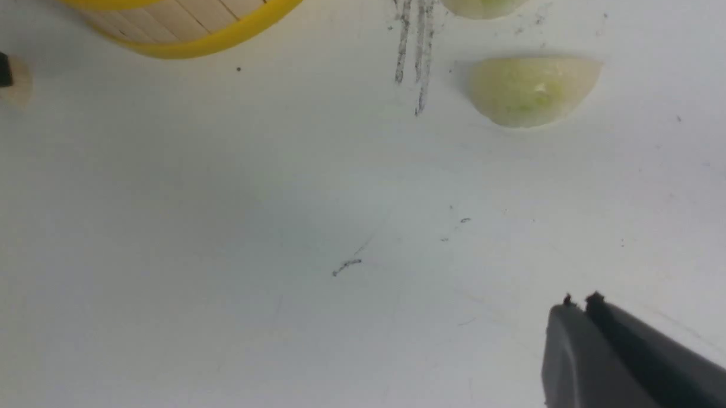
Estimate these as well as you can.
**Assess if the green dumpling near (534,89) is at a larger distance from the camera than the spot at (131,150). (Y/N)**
N

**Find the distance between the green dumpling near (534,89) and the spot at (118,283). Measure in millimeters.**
roughly 237 mm

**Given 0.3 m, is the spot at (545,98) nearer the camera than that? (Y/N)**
Y

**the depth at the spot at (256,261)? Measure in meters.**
Close to 0.272 m.

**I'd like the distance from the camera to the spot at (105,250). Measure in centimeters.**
Approximately 30.4 cm.

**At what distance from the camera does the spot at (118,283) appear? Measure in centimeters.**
Close to 29.7 cm.

